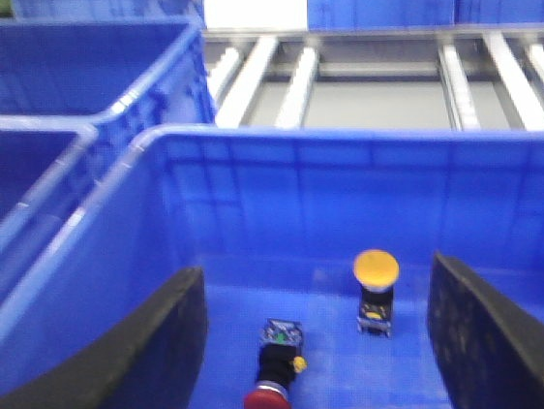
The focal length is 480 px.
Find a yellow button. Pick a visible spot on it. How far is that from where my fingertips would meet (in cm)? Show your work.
Where the fingertips would meet: pixel (318, 297), depth ≈ 11.7 cm
Yellow button: pixel (377, 269), depth ≈ 40.9 cm
Ahead = object depth − fingertip depth = 40.9 − 11.7 = 29.2 cm
Right of the fingertips ≈ 5.8 cm
Down from the fingertips ≈ 5.7 cm
Distance = √(ahead² + right² + down²) = √(29.2² + 5.8² + 5.7²) = 30.3 cm
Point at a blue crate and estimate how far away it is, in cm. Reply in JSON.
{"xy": [369, 2], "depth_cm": 140.5}
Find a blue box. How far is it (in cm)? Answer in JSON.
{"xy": [534, 0], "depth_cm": 164.5}
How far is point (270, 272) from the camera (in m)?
0.511
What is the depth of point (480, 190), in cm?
44.2
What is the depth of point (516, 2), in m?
1.655
